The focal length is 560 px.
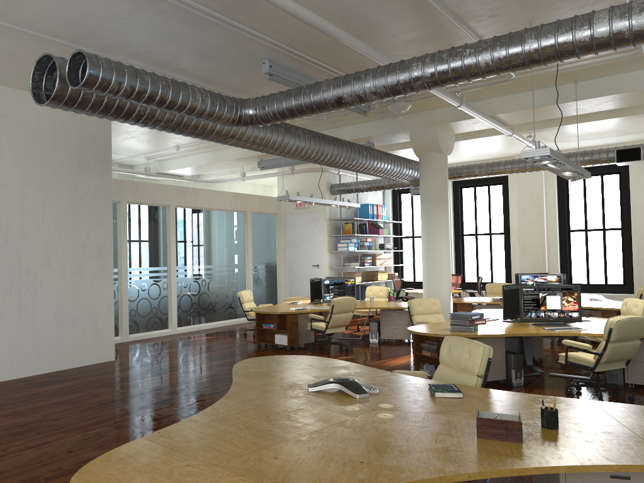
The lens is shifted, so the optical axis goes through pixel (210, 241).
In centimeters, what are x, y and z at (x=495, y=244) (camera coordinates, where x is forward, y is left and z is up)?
(2195, -1123, -11)

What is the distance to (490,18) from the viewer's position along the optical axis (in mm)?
6353

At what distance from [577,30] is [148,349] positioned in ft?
28.2

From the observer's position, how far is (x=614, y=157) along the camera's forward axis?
35.3 ft

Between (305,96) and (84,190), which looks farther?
(84,190)

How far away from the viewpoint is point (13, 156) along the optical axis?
854cm

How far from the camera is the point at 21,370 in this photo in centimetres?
852

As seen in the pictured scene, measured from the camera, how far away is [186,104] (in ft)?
19.8

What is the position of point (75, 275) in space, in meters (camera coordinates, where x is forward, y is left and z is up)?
(9.30, 2.25, -0.57)

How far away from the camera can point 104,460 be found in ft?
9.51

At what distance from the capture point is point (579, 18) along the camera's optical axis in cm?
451

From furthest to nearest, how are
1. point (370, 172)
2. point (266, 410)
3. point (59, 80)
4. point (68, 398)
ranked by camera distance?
point (370, 172) → point (68, 398) → point (59, 80) → point (266, 410)

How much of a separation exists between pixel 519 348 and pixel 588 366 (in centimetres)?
238

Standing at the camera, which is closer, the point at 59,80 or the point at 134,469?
the point at 134,469

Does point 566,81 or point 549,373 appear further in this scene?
point 566,81

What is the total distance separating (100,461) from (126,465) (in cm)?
15

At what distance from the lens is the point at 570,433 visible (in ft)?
10.4

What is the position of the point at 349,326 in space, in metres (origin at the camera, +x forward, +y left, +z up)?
(13.79, -3.45, -2.11)

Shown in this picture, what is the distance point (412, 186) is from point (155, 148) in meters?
6.05

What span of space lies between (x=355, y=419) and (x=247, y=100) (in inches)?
170

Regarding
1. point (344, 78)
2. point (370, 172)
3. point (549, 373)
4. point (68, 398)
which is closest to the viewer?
point (344, 78)

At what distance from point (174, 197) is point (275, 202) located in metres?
4.10

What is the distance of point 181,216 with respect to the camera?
44.2ft
